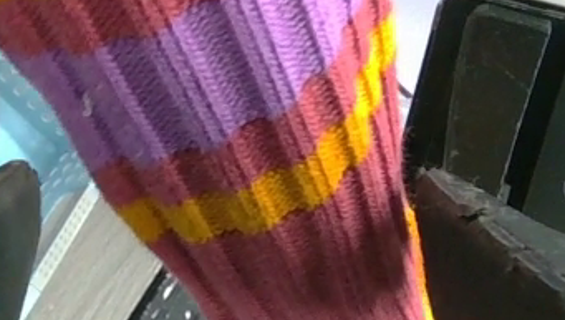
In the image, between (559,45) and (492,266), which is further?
(559,45)

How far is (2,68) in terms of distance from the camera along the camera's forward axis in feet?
1.634

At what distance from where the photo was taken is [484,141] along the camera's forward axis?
20.4 cm

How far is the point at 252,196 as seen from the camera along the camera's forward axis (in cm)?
11.8

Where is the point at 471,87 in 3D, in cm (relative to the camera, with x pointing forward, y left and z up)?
(20.5, -5.3, 2.1)

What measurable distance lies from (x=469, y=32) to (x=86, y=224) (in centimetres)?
43.7

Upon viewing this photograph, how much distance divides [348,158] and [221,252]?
0.028 metres

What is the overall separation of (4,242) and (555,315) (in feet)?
0.280

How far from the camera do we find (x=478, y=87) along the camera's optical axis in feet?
0.669

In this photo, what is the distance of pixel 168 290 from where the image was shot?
0.622 m

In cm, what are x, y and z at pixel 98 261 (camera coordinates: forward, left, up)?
(57.6, 14.8, -8.0)

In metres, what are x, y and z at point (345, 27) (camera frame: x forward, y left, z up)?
(0.110, -0.010, 0.021)

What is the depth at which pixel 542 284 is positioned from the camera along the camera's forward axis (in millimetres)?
87

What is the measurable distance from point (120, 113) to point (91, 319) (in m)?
0.487

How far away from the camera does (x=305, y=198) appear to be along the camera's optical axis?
122 millimetres

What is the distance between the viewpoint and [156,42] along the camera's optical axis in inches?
3.82

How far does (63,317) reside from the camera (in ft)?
1.776

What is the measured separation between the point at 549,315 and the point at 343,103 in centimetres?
4.6
